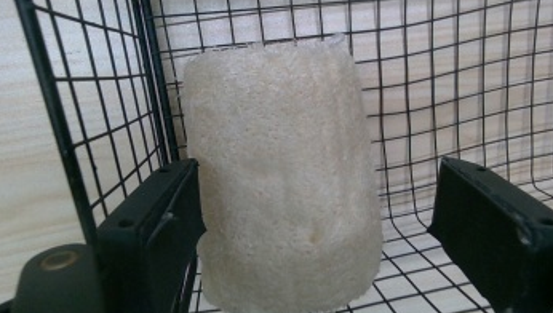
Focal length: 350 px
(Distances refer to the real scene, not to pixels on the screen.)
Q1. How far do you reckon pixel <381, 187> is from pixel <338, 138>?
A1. ~82 mm

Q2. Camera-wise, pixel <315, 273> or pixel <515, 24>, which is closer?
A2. Pixel <315, 273>

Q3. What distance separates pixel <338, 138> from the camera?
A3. ~98 mm

